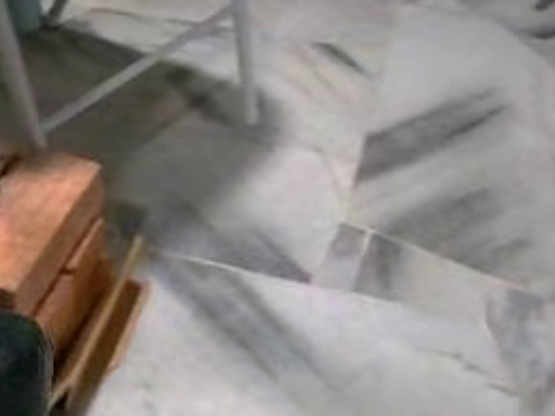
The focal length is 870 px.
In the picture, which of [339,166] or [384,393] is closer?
[384,393]

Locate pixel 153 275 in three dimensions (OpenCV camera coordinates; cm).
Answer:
(-15.6, 8.5, 108.1)

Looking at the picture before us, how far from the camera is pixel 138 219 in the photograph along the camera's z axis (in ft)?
3.766

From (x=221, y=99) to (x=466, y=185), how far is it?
0.392 metres

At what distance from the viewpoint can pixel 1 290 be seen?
797mm

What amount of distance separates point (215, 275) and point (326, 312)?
0.484 feet

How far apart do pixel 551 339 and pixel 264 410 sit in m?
0.388

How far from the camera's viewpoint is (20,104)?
0.937 m

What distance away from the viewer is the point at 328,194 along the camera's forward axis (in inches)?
48.85

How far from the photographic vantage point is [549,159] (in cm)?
136.8

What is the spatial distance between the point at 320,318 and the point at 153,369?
8.64 inches

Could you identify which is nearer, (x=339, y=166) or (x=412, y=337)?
(x=412, y=337)

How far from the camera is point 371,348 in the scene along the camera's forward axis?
1041 mm

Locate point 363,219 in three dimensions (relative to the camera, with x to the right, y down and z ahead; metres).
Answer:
(0.116, 0.019, 1.209)

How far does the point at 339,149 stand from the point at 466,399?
460 millimetres

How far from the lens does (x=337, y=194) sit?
4.080ft

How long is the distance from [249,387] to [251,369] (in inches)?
0.97

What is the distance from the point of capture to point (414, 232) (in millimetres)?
1204

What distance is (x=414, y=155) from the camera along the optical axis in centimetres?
133.3

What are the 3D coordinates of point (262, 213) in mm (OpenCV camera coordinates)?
(-22, 10, 1192)
